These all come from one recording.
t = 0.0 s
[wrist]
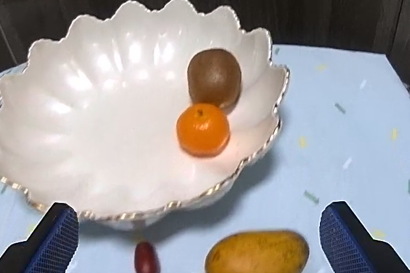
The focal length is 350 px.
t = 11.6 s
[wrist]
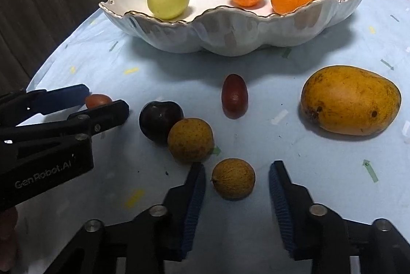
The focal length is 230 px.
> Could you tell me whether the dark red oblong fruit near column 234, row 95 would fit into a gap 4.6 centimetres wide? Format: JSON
{"result": true}
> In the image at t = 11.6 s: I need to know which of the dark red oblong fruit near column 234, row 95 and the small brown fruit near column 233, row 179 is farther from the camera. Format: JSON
{"result": "dark red oblong fruit"}
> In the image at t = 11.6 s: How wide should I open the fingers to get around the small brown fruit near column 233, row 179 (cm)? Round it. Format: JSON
{"result_cm": 2}
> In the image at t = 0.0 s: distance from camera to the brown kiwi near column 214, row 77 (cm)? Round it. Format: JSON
{"result_cm": 32}
